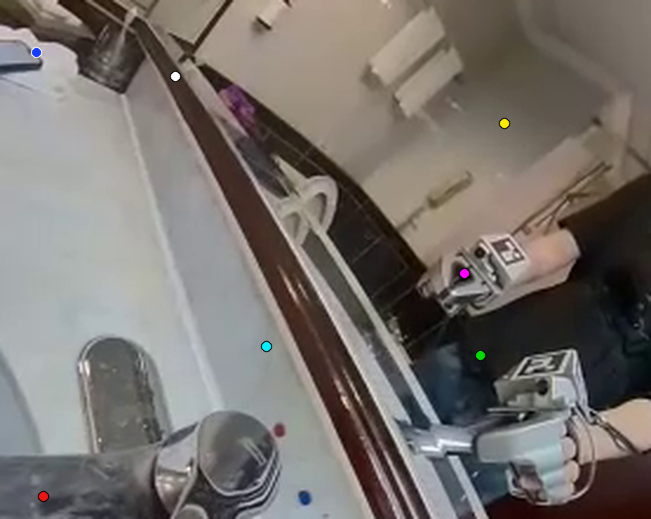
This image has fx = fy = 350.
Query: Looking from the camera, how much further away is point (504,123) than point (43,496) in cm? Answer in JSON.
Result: {"estimate_cm": 156.9}
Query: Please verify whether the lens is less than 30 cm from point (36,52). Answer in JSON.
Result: {"estimate": false}
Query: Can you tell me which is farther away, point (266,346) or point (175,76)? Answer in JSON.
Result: {"estimate": "point (175,76)"}
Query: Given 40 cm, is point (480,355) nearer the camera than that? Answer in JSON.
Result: {"estimate": false}
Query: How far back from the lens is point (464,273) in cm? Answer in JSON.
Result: {"estimate_cm": 56.7}
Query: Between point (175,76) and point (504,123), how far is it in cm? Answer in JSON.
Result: {"estimate_cm": 158.7}
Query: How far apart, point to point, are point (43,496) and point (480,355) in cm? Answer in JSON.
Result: {"estimate_cm": 86.3}
